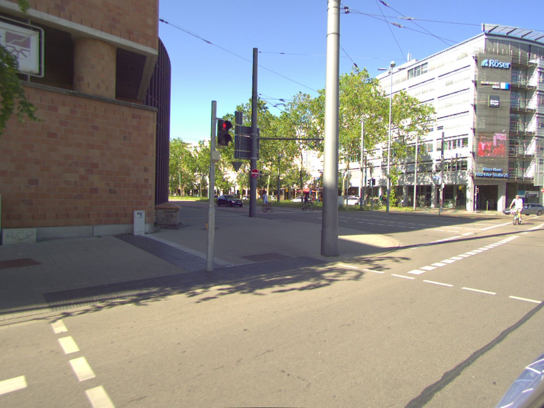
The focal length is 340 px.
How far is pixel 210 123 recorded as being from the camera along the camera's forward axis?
7.31 meters

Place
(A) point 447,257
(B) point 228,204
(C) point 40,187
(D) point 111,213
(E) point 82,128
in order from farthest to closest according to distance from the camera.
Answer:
(B) point 228,204 > (D) point 111,213 > (E) point 82,128 > (C) point 40,187 > (A) point 447,257

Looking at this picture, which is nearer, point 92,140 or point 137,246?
point 137,246

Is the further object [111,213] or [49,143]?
[111,213]

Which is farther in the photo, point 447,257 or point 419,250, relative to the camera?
point 419,250

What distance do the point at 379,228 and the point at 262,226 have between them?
6.13m

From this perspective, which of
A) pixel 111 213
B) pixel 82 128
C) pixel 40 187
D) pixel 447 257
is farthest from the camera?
pixel 111 213

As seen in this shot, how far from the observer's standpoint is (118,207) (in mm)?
11584

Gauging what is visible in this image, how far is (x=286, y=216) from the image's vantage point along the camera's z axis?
2520 cm

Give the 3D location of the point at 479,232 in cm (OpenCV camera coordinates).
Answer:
(984, 128, 1619)

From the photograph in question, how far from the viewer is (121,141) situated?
11.6m

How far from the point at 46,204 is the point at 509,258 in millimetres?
13244

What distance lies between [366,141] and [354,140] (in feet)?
23.3

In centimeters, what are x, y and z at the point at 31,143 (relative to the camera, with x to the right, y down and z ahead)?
(-713, -172, 987)

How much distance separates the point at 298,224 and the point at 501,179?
4521 centimetres

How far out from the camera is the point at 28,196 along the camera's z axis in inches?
387

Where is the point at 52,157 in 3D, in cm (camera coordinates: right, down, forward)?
(-674, -137, 1021)

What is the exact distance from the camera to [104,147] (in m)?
11.2

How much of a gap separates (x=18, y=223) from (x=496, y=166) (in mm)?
55049

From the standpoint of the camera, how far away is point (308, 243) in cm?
1116

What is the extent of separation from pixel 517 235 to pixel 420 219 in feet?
28.6

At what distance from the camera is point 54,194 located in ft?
33.8

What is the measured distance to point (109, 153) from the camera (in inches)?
446
